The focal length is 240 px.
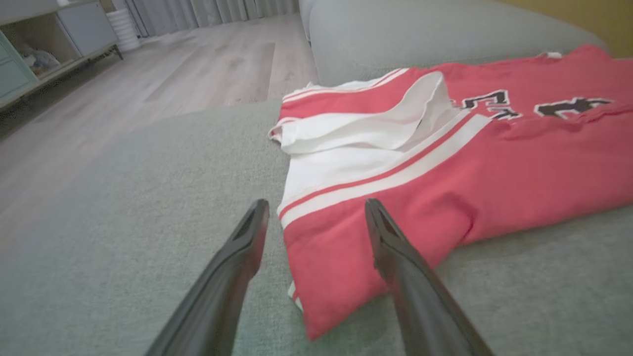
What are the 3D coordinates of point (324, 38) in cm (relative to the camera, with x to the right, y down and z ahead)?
(2.6, -47.2, 75.2)

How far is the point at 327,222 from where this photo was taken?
0.394 feet

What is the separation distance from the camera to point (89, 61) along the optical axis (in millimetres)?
2105

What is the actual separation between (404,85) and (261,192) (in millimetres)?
191

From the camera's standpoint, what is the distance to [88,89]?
5.353 ft

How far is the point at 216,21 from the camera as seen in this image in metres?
2.867

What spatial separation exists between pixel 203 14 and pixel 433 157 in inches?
144.13

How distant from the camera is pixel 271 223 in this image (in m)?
0.144

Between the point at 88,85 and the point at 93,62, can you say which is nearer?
the point at 88,85

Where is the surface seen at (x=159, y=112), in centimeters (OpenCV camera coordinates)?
(-78.6, -38.2, 119.6)

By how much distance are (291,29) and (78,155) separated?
199.4 cm

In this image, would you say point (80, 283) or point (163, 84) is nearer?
point (80, 283)

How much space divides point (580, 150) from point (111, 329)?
28.3cm

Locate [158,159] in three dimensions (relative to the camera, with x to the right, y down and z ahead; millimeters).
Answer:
(-148, -28, 224)

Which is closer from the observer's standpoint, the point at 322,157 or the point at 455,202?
the point at 455,202

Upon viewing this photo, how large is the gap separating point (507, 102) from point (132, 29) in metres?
3.269

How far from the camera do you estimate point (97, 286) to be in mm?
132

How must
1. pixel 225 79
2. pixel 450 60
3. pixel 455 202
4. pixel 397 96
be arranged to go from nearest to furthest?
pixel 455 202
pixel 397 96
pixel 450 60
pixel 225 79

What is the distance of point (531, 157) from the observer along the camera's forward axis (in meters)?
0.141

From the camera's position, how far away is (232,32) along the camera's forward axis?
2.420 m

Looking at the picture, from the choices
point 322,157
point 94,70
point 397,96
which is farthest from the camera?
point 94,70

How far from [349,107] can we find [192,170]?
0.152 meters

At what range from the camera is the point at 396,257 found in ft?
0.251
